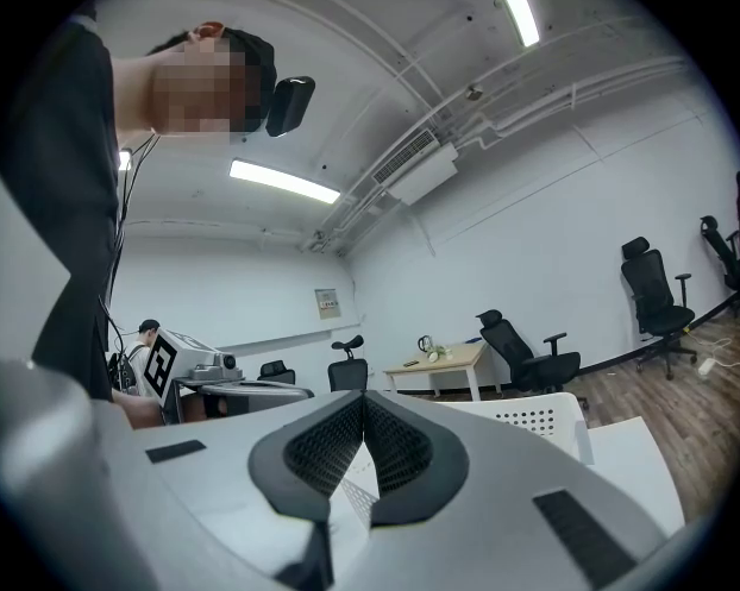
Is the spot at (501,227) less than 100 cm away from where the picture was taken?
No.
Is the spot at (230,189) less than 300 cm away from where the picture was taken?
Yes.
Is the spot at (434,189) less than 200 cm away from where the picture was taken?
No.
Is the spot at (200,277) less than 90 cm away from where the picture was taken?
No.
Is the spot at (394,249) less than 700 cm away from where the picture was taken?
Yes.
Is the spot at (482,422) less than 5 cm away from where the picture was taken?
No.
